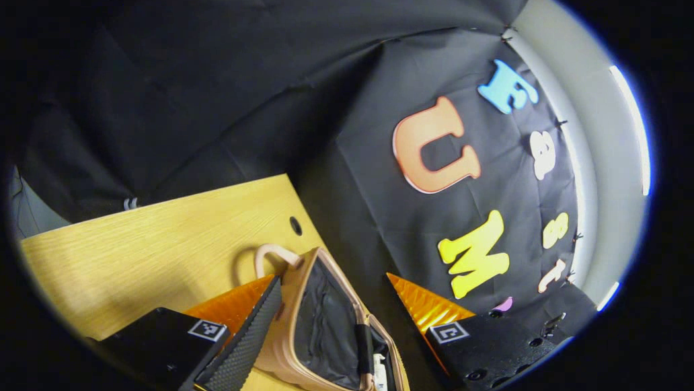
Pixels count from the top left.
Prompt: Work out how far the point at (265, 33) is from the camera's viewpoint. [inches]
Response: 12.0 inches

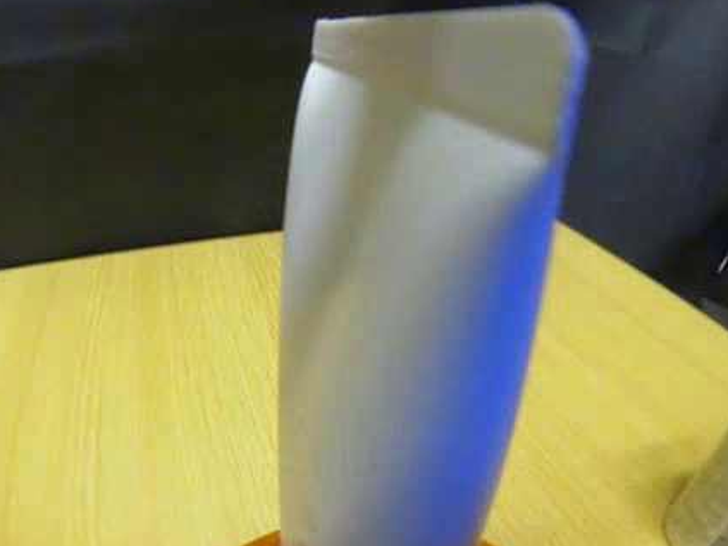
Prompt: Work out how far the white tube at (412, 352) is from the camera's viewpoint. [inches]
Response: 2.5 inches

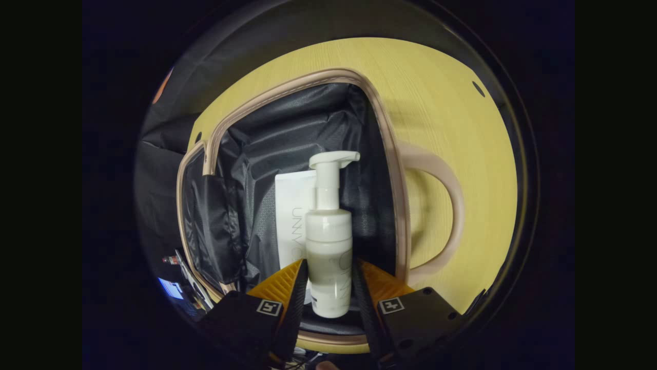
Prompt: Work out how far the pump bottle at (328, 257) is from the camera's viewpoint. [inches]
Response: 4.5 inches

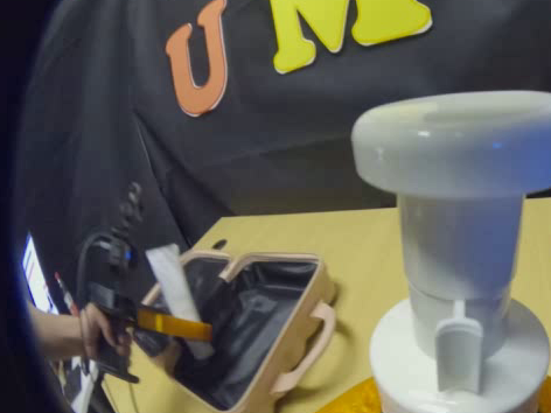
Prompt: Work out how far the white pump bottle at (461, 289) is from the camera's viewpoint. [inches]
Response: 2.4 inches

